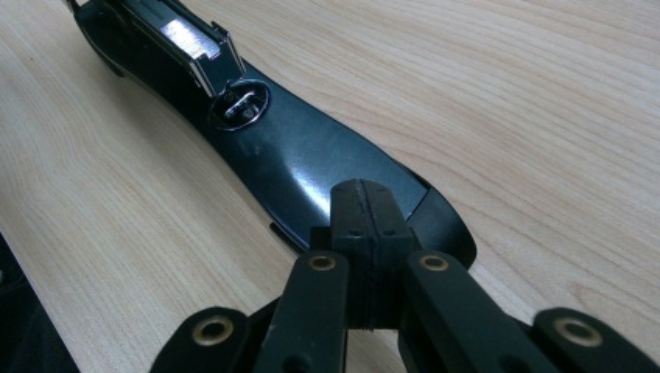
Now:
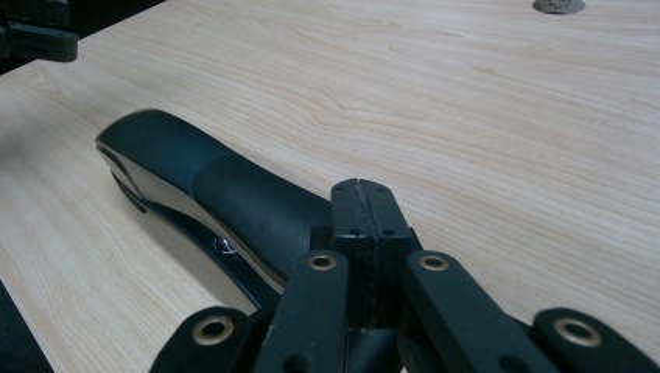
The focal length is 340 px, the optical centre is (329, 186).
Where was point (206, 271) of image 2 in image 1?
[196, 153]
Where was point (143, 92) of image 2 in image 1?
out of view
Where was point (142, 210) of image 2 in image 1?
[119, 74]
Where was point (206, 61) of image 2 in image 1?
out of view
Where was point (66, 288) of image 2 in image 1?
[26, 161]
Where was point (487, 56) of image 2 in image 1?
out of view
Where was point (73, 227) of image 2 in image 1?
[34, 89]
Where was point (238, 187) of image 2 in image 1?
moved
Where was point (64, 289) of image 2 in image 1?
[24, 163]
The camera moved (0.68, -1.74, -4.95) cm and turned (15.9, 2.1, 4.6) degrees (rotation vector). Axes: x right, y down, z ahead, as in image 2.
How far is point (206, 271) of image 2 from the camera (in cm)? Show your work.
Match in image 1: (196, 153)
Lens distortion: small
Without the rotation = (196, 153) rotated by (-15.9, -2.1, -4.6) degrees = (181, 260)
Disparity in x = 181 - 206 = -25 px
Pixels from centre = 181 - 329 = -148 px
Depth = (focal length * move right - pixels from centre * move ahead) / disparity = (340 * 0.68 - (-148) * (-4.95)) / (-25) = (231.2 - 732.6) / (-25) = -501.4 / (-25) = 20.1 cm
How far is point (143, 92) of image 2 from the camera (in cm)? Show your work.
Match in image 1: out of view, so can't triangulate
Estimated depth: about 35.9 cm
